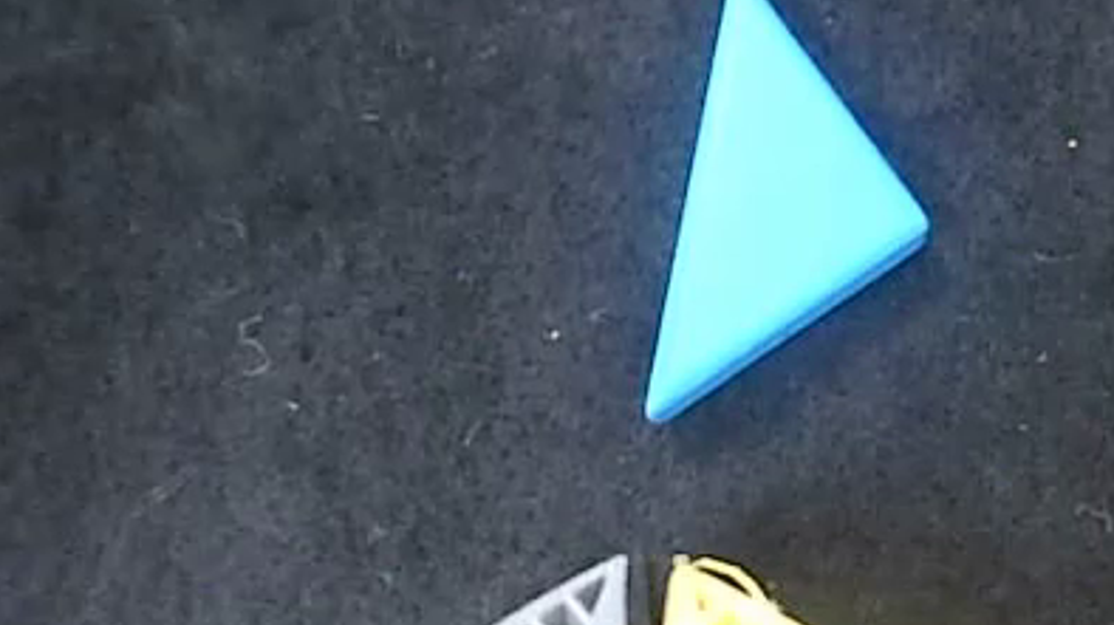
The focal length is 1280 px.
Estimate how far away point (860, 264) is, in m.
0.125
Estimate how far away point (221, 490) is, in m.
0.138
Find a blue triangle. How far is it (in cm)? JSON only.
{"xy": [776, 207], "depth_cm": 12.7}
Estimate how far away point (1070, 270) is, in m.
0.132
